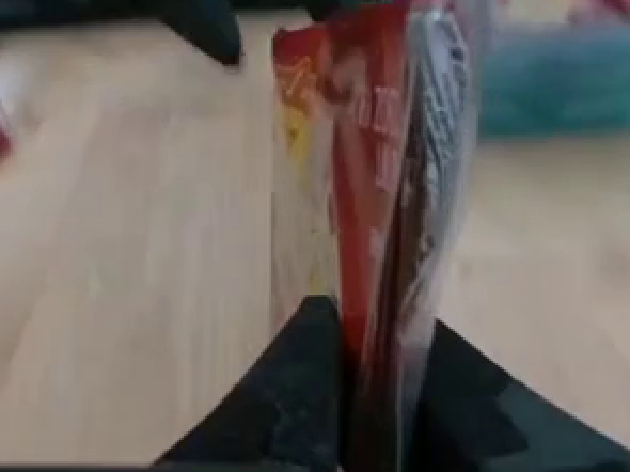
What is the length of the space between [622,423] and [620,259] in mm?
88

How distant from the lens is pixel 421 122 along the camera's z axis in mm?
76

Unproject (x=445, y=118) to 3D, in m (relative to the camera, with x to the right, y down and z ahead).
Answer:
(0.014, -0.013, 0.076)

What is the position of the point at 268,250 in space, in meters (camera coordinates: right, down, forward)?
(-0.022, 0.007, 0.318)

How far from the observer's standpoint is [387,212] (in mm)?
81

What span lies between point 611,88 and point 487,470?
0.351 metres

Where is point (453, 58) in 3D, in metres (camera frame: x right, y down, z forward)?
(0.015, -0.019, 0.075)

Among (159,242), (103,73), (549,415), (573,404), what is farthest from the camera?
(103,73)

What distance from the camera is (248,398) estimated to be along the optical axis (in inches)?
2.80

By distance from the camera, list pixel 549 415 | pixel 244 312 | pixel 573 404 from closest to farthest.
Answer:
pixel 549 415
pixel 573 404
pixel 244 312

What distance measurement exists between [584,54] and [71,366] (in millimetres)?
283

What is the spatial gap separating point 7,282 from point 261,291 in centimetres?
11.6

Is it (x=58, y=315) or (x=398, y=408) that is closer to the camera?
(x=398, y=408)

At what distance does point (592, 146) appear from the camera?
375mm

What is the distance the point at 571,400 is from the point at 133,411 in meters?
0.156

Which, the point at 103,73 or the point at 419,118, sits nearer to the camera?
the point at 419,118

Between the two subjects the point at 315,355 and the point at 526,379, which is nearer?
the point at 315,355

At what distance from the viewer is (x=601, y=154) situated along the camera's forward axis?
1.210 ft

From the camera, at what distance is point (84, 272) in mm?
309

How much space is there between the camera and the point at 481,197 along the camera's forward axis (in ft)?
1.126

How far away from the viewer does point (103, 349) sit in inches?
10.77

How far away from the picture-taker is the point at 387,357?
0.082 metres

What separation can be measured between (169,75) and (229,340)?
0.249 meters
